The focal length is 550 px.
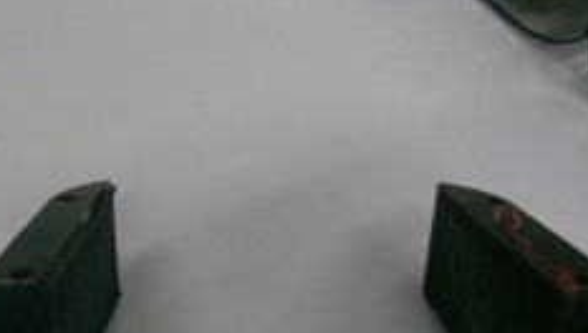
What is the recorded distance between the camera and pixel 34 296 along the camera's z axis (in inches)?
2.54

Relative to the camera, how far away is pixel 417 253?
6.11 inches

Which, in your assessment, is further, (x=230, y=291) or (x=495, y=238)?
(x=230, y=291)

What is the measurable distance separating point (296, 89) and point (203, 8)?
51 mm

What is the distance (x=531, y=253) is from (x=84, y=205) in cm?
7.0

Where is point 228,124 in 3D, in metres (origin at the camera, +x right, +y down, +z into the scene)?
(-0.022, -0.013, 0.176)

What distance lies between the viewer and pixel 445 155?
0.18 metres

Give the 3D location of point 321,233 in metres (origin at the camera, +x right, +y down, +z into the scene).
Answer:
(0.007, 0.019, 0.159)

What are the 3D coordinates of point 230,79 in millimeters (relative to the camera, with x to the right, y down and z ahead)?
(-22, -30, 189)

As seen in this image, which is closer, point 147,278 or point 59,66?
point 147,278

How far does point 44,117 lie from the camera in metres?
0.16

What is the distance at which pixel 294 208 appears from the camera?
162 millimetres

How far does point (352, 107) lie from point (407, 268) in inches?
2.51

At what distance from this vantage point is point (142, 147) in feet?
0.54

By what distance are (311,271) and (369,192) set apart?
0.03m

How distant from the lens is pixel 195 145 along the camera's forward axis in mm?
169

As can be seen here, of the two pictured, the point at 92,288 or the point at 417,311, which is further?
the point at 417,311

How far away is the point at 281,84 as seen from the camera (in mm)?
192

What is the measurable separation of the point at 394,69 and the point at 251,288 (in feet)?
0.34

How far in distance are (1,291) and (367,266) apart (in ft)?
0.34

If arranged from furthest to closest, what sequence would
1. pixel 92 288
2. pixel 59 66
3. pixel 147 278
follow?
pixel 59 66, pixel 147 278, pixel 92 288

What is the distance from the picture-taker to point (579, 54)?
0.23 meters

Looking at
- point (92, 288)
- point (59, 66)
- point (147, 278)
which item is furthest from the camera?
point (59, 66)
